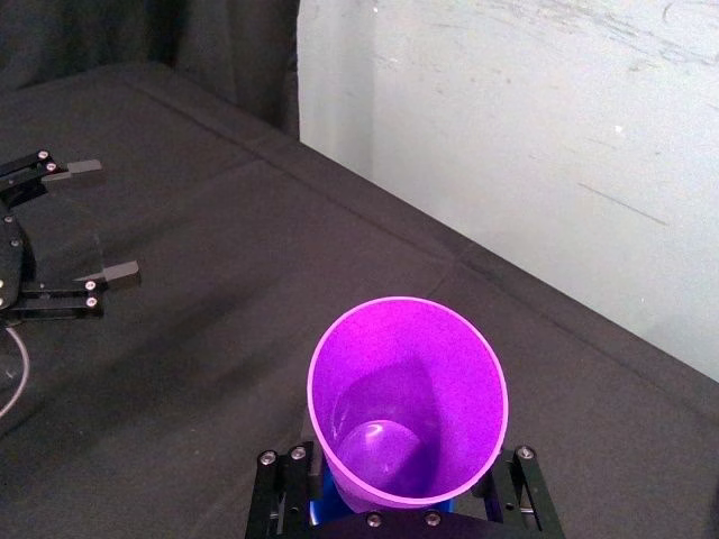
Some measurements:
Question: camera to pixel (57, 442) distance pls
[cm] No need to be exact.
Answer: Maybe 29 centimetres.

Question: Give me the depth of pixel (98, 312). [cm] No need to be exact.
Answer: 25 centimetres, roughly.

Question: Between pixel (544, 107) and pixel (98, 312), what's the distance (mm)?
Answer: Somewhere around 575 millimetres.

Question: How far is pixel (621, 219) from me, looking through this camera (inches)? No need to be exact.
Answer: Around 24 inches.

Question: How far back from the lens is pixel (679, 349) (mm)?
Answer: It's 638 millimetres away.

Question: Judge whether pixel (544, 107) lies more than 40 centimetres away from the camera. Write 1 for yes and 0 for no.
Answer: 1

